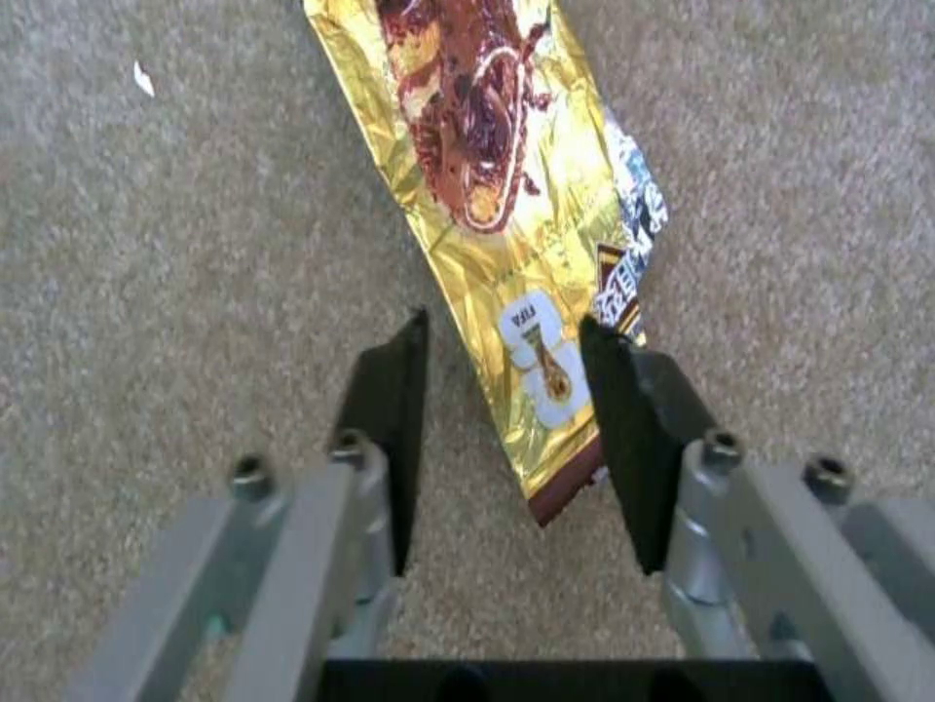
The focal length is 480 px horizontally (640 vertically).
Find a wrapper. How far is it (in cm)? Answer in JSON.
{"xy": [534, 206], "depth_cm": 14.6}
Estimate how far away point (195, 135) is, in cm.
15.4
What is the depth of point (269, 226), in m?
0.15
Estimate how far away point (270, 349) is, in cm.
15.3
